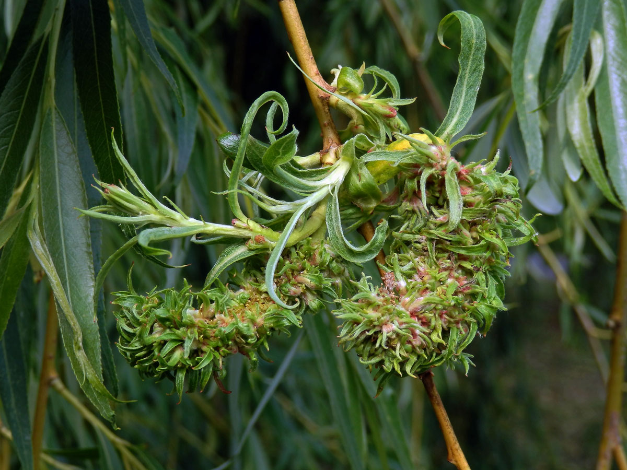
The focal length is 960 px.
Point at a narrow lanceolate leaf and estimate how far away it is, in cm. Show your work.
Location: (69, 248)
Opposite edges: (49, 110), (104, 416)
Size in the image = sqrt((104 - 49)^2 + (416 - 110)^2) = 311 px
Physical size ≈ 7.6 cm
Distance from the camera = focal length * physical size / size in the image = 960 * 7.6 / 311 = 23.5 cm
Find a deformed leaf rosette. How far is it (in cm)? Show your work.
Location: (222, 317)
Opposite edges: (122, 354), (346, 268)
Size in the image = sqrt((346 - 122)^2 + (354 - 268)^2) = 240 px
Physical size ≈ 5.2 cm
Distance from the camera = focal length * physical size / size in the image = 960 * 5.2 / 240 = 20.8 cm
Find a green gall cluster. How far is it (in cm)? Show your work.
Location: (438, 264)
Opposite edges: (381, 385), (480, 163)
Size in the image = sqrt((480 - 381)^2 + (385 - 163)^2) = 243 px
Physical size ≈ 5.3 cm
Distance from the camera = focal length * physical size / size in the image = 960 * 5.3 / 243 = 20.9 cm
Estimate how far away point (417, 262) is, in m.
0.208
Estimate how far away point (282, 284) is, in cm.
20.8
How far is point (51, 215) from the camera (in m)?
0.233
